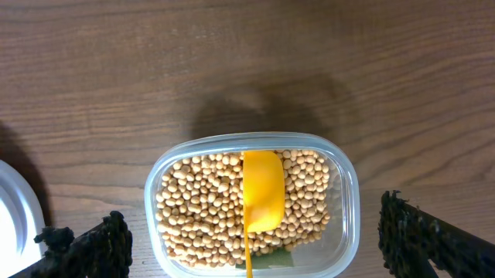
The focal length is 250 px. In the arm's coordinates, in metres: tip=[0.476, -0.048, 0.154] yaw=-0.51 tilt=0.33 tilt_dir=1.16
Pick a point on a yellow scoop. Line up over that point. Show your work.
Yellow scoop: at (264, 169)
Where the gripper would land: (250, 169)
Gap right in the picture ≈ 0.010 m
Gap up in the picture ≈ 0.000 m
Picture right, in the arm's axes = (cos(yaw), sin(yaw)) = (cos(-0.51), sin(-0.51)) = (0.873, -0.488)
Picture up, in the arm's axes = (-sin(yaw), cos(yaw)) = (0.488, 0.873)
Move = gap right · picture right + gap up · picture up = 0.010 · (0.873, -0.488) + 0.000 · (0.488, 0.873) = (0.009, -0.005) m
Goal = tip + move = (0.476, -0.048) + (0.009, -0.005) = (0.485, -0.053) m
Distance to move = √(0.009² + (-0.005)²) = 0.010 m
Lined up before moving (within 0.02 m)? 0.010 < 0.02, so yes
